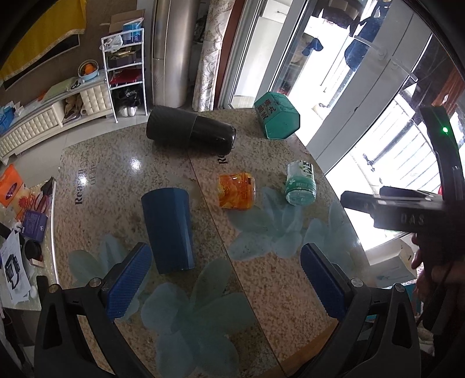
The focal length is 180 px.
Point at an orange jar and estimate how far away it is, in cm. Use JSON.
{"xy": [236, 189], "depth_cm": 28.4}
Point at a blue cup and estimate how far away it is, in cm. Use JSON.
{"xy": [165, 206], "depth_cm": 23.4}
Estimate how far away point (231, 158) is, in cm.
39.1
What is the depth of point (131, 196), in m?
0.300
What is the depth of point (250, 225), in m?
0.325
